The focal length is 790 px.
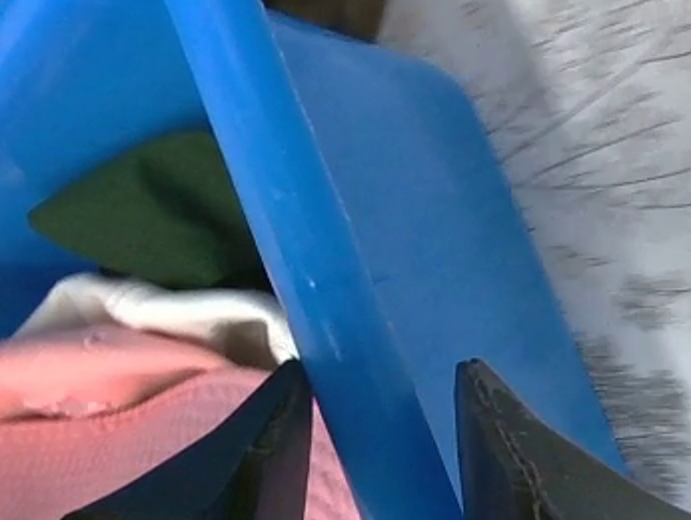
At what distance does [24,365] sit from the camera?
24.0 cm

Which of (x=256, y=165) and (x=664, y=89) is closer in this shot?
(x=256, y=165)

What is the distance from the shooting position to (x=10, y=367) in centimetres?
24.1

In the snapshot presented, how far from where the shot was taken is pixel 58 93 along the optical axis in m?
0.204

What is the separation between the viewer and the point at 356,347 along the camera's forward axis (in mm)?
128

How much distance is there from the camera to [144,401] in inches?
8.92

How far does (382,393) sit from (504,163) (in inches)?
5.41

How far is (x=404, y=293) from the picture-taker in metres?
0.170

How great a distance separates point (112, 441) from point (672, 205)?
17.0cm

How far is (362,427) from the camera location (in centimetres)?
12.9

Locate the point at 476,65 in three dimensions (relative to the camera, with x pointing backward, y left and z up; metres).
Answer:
(-0.249, -0.042, 0.062)

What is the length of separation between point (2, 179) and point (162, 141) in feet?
0.163

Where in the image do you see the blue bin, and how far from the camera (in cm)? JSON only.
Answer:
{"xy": [246, 135], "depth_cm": 13.6}

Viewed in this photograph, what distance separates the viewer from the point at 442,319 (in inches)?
7.01

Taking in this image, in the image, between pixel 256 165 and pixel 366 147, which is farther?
pixel 366 147

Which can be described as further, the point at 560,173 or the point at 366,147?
the point at 560,173

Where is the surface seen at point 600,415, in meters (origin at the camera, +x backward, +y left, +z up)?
(-0.230, -0.077, -0.047)
